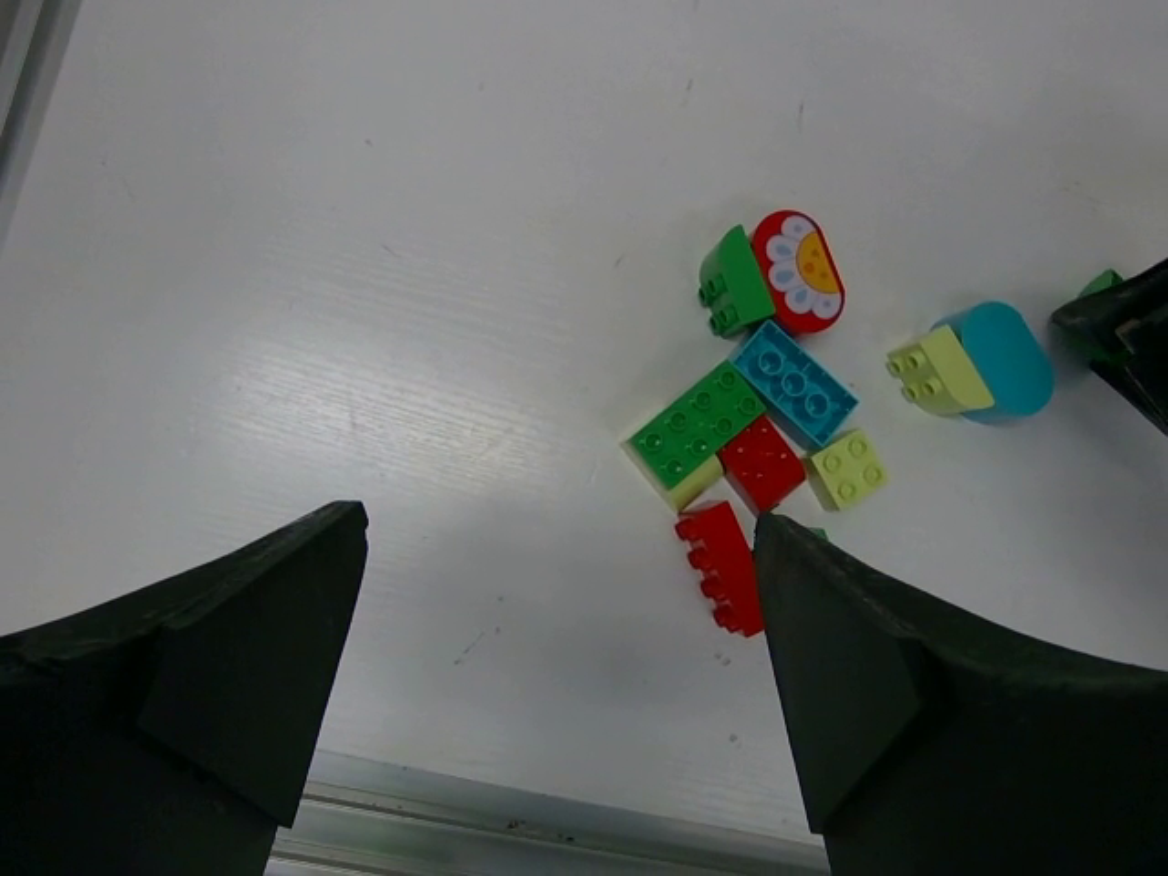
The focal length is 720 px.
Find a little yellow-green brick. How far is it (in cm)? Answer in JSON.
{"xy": [938, 375], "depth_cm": 35.9}
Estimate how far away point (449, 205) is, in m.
0.37
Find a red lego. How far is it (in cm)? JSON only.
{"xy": [719, 555], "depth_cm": 34.1}
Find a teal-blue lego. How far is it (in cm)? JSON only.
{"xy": [995, 336], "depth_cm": 36.4}
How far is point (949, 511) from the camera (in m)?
0.39
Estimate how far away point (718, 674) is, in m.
0.37
